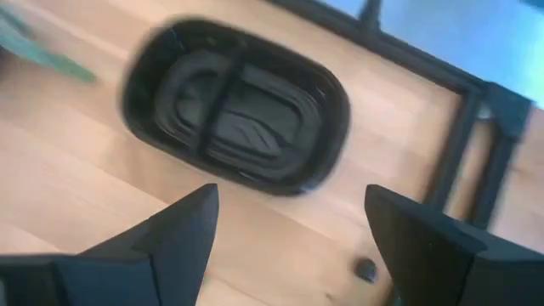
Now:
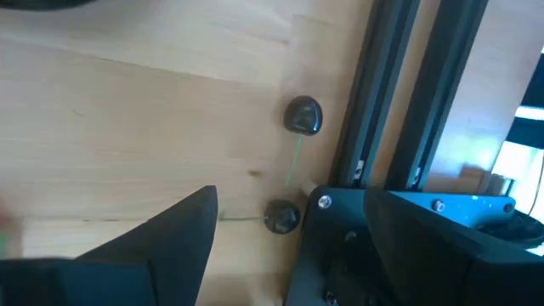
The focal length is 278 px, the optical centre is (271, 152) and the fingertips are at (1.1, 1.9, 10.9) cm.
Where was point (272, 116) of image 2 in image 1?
[347, 264]
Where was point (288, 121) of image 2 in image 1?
[357, 270]
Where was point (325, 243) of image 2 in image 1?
out of view
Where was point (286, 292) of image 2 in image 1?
out of view
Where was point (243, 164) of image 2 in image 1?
[323, 287]
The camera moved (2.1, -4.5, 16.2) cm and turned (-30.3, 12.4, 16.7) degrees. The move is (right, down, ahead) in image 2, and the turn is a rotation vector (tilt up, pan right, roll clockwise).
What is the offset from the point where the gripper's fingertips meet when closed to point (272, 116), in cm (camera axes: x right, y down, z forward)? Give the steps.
In image 1: (347, 264)
Lens distortion: small
With the camera's turn undone = (347, 264) rotated by (30.3, -12.4, -16.7) degrees = (288, 96)
Parallax in y = 96 - 116 = -20 px
Pixels from centre = 96 - 152 = -56 px
Depth = (focal length · move down - pixels from centre · move ahead) / parallax = (278 · (-4.5) - (-56) · 16.2) / (-20) = (-1251 - (-907.2)) / (-20) = -343.8 / (-20) = 17.2 cm
Right of the camera = (x - centre x) · depth / focal length = (272 - 271) · 17.2 / 278 = 0.1 cm
Down from the camera = (y - centre y) · depth / focal length = (116 - 152) · 17.2 / 278 = -2.2 cm
Offset = (right, down, depth) - fingertips = (0.1, -2.2, 17.2) - (1.1, 1.9, 10.9) = (-1.0, -4.1, 6.3) cm
If I closed now, would that point be between the fingertips? no
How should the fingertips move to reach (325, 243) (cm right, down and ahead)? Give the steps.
In image 1: out of view, so can't triangulate
Depth by eye ≈ 19.7 cm
Right of the camera = (x - centre x) · depth / focal length = (325 - 271) · 19.7 / 278 = 3.8 cm
Down from the camera = (y - centre y) · depth / focal length = (243 - 152) · 19.7 / 278 = 6.4 cm
Offset = (right, down, depth) - fingertips = (3.8, 6.4, 19.7) - (1.1, 1.9, 10.9) = (2.7, 4.5, 8.8) cm
If I closed now, would that point be between the fingertips? no
